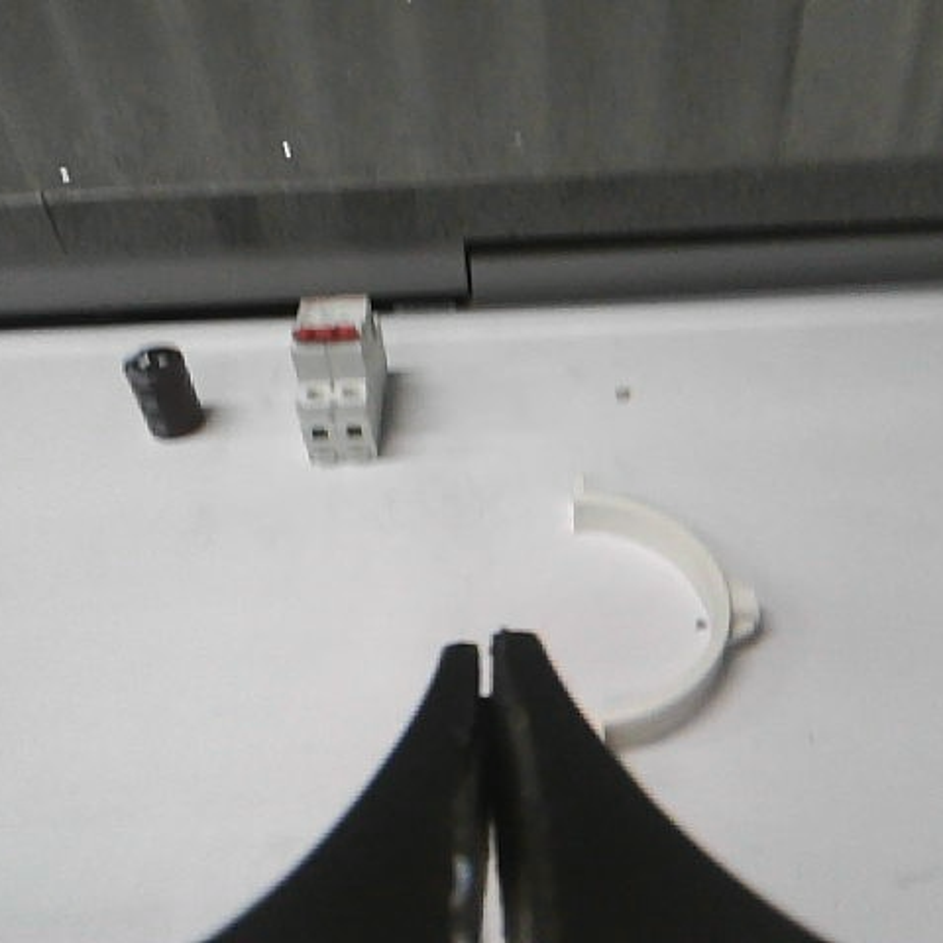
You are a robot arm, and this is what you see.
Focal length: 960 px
forward gap from the fingertips along the tool axis to the black cylinder = 37.6cm
